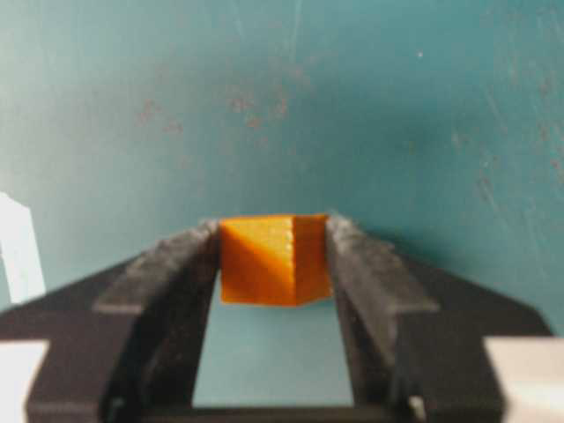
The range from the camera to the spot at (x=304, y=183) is 17.8 cm.
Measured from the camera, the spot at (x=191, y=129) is 18.0 cm away.
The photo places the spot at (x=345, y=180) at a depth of 17.7 cm.
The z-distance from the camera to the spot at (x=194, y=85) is 17.9 cm.
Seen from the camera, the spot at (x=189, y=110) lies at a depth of 18.0 cm.
